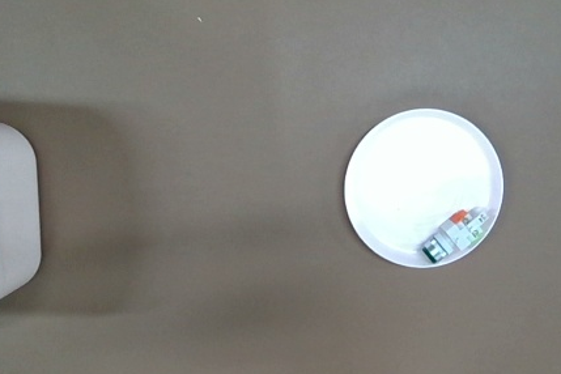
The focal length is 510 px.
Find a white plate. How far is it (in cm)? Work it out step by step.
Pixel: (425, 164)
Edge pixels: (367, 244), (480, 132)
Size in pixels = sqrt((480 - 367)^2 + (244 - 132)^2) = 159 px
Actual size: about 18.5 cm
Distance = focal length * actual size / size in pixels = 510 * 18.5 / 159 = 59.3 cm
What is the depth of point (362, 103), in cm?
58.7
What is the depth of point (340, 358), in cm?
63.9
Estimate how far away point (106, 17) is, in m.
0.570
